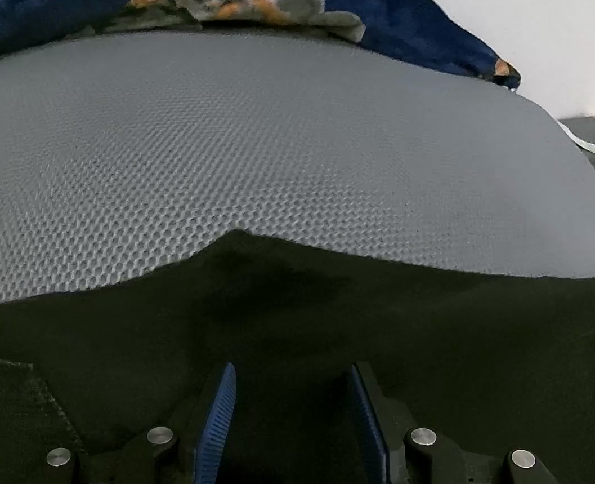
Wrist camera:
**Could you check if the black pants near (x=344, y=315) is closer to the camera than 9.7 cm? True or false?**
false

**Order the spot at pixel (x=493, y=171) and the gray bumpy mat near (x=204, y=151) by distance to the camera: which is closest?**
gray bumpy mat near (x=204, y=151)

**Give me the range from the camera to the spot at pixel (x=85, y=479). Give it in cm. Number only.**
5.5

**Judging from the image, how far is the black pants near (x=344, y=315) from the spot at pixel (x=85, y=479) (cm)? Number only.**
12.3

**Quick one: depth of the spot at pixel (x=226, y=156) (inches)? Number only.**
8.6

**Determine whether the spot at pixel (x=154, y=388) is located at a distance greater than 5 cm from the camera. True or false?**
true

